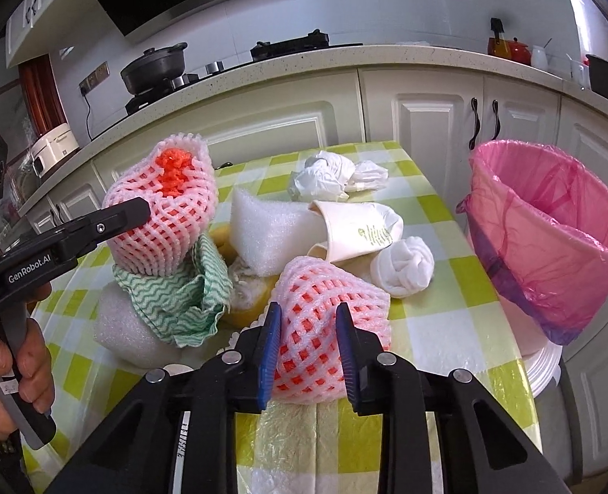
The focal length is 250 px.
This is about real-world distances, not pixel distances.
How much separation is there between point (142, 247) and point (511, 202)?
28.8 cm

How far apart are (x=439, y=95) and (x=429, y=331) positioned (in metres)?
0.494

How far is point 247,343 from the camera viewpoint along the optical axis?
90 mm

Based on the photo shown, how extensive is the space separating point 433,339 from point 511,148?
30.0 cm

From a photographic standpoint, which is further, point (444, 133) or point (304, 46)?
point (304, 46)

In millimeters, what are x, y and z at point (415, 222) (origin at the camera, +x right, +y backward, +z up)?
(127, -266, 28)

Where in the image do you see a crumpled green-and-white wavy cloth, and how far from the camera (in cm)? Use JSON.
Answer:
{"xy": [179, 296], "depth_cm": 16.2}

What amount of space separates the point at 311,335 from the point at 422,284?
0.088 meters

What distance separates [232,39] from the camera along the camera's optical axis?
0.739 m

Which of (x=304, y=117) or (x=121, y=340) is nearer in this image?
(x=121, y=340)

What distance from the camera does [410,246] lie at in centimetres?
17.6

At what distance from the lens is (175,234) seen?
157 millimetres

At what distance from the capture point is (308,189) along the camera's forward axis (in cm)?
27.2

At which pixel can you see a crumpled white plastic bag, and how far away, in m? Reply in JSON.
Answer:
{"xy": [330, 175], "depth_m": 0.273}

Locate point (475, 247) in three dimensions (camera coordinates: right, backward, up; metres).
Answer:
(0.188, -0.230, 0.000)

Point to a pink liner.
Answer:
(551,233)

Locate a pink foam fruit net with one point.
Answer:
(326, 306)

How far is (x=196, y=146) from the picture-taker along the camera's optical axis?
159mm

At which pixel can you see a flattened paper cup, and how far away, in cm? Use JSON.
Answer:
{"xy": [359, 230], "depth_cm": 18.4}

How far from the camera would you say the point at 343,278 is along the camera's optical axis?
0.469 feet

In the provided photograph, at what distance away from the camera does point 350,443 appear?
0.123m
